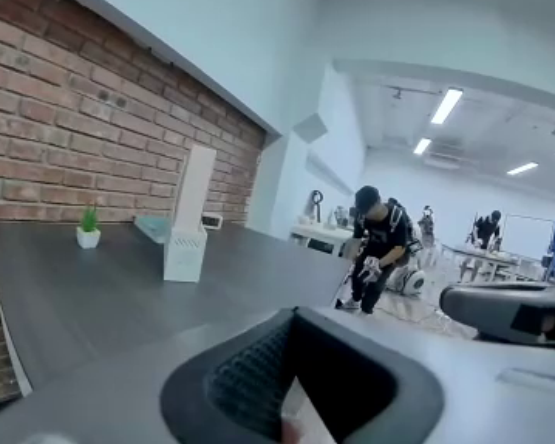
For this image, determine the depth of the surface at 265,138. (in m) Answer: ~1.649 m.
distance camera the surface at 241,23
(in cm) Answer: ~88.5 cm.
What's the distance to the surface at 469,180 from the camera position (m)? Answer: ~4.762 m.
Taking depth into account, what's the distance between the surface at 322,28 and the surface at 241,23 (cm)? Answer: ~106.6 cm.
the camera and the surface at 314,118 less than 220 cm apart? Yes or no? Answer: Yes.
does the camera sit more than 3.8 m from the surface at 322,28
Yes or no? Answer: No.
